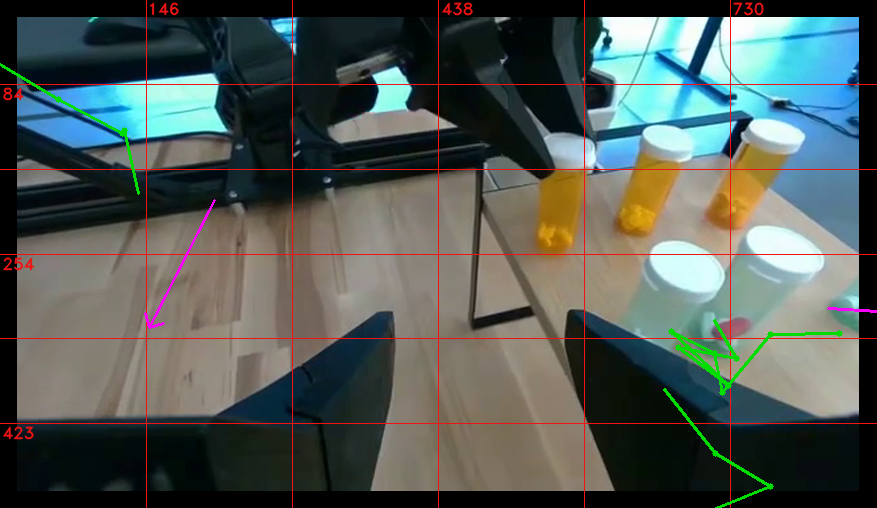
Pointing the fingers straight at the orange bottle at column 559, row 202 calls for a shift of 4.8 cm to the right and 0.3 cm up.
